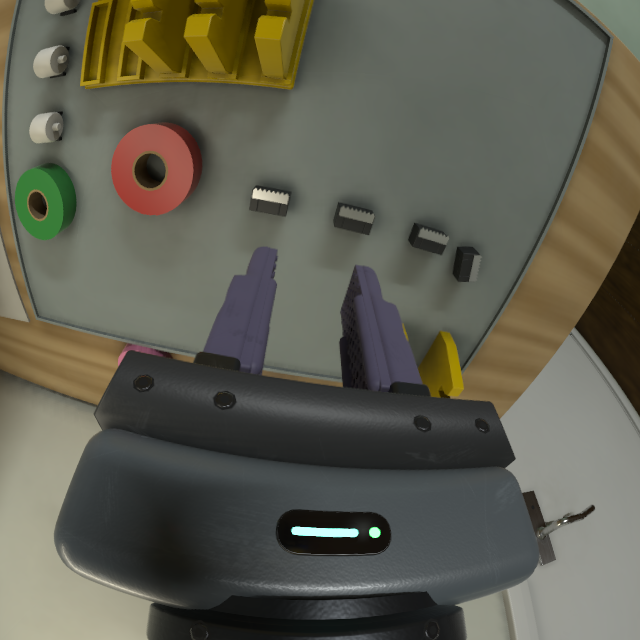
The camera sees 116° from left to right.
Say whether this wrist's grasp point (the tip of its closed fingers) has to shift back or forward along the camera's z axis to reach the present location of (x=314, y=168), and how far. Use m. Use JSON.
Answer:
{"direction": "forward", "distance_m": 0.048}

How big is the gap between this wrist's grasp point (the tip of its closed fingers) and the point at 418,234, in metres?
0.108

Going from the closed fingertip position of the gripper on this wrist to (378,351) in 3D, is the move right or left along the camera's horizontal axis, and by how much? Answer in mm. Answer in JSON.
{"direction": "right", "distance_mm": 23}

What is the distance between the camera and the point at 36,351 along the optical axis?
31.5 cm

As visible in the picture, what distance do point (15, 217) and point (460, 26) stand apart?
413 mm

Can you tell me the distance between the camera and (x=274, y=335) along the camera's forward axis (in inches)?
11.38

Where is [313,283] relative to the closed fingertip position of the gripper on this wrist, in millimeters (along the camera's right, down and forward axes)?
(-1, -11, 104)

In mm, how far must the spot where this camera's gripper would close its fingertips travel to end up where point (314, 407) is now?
96

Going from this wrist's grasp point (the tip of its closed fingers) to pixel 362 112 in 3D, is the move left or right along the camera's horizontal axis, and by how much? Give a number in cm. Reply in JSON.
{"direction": "right", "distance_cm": 3.2}

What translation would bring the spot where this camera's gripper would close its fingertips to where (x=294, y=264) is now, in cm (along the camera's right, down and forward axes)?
(-1.6, -2.5, 9.3)

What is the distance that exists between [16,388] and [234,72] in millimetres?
571

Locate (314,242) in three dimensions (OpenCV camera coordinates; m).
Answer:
(-0.004, -0.059, 0.235)

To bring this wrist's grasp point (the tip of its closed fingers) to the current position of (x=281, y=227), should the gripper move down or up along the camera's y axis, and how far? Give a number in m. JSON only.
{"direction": "up", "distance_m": 0.050}

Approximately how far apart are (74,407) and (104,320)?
0.232 meters

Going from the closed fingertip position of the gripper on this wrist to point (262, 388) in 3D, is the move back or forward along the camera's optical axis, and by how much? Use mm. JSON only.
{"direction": "back", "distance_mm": 88}

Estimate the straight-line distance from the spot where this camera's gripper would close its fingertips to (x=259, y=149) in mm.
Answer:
111

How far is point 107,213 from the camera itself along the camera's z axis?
209mm

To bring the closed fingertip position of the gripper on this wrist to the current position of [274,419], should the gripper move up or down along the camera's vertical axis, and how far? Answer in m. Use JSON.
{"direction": "down", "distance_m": 0.038}

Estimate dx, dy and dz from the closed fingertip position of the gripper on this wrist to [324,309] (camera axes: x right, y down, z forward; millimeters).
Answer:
(8, 10, 120)

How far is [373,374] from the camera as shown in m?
0.091
